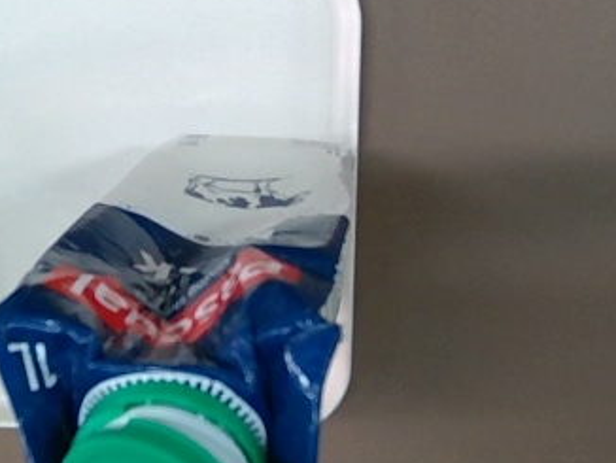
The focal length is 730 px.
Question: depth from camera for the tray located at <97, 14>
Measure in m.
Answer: 0.306 meters

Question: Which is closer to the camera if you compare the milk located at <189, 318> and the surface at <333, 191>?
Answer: the milk located at <189, 318>

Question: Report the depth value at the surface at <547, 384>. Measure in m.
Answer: 0.358 meters

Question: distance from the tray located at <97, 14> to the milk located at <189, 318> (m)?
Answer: 0.221 meters

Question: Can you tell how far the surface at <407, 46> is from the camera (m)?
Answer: 0.317 meters

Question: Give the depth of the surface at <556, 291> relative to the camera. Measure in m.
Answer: 0.346 meters

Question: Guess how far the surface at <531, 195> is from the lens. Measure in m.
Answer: 0.335 meters

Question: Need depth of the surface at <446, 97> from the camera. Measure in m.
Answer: 0.323 meters

